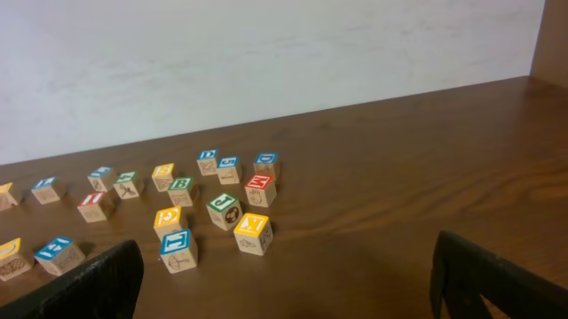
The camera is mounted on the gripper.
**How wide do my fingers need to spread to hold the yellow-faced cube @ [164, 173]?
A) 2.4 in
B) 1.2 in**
B)

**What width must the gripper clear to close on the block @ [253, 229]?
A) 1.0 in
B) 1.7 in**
B)

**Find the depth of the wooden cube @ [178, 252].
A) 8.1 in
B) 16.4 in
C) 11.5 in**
C)

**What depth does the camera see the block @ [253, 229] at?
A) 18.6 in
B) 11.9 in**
B)

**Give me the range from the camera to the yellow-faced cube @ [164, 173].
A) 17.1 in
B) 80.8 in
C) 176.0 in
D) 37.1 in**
A)

